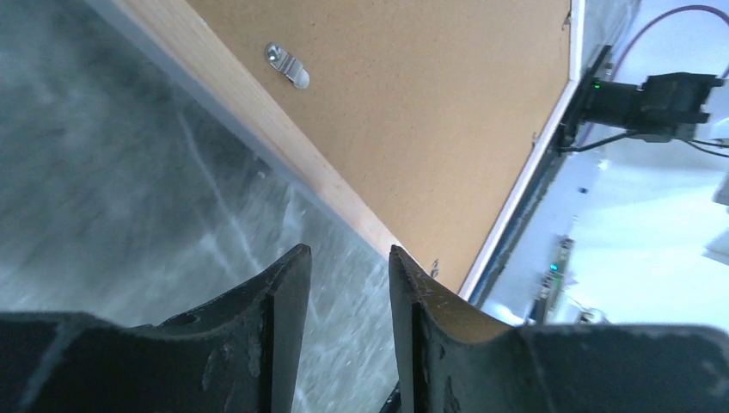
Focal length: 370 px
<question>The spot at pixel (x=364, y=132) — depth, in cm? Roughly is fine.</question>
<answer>The spot at pixel (x=364, y=132) sits about 19 cm away.</answer>
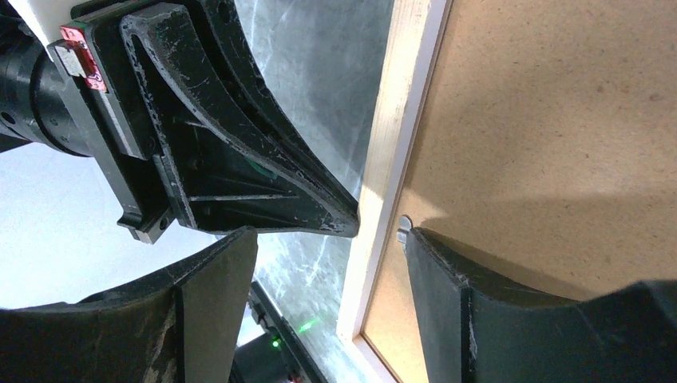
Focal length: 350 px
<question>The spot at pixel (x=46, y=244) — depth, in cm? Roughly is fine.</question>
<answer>The spot at pixel (x=46, y=244) sits about 48 cm away.</answer>
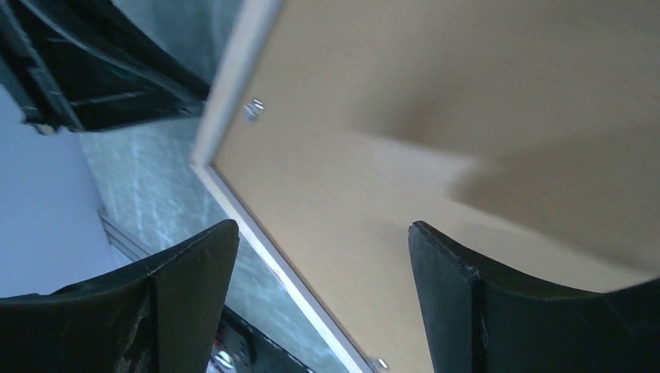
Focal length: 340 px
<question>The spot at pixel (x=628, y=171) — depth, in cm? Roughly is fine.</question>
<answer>The spot at pixel (x=628, y=171) sits about 12 cm away.</answer>
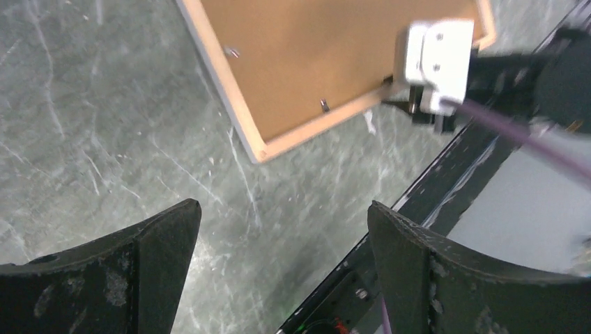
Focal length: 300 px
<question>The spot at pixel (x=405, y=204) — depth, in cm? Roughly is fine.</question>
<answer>The spot at pixel (x=405, y=204) sits about 44 cm away.</answer>
